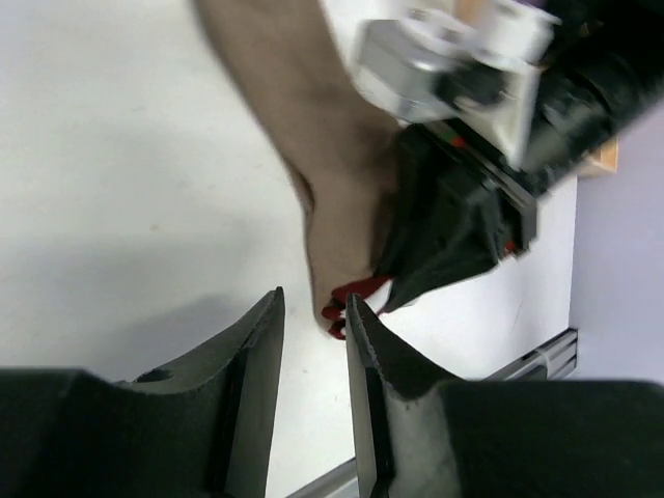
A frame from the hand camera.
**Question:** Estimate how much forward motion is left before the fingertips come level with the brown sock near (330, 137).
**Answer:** 5.1 inches forward.

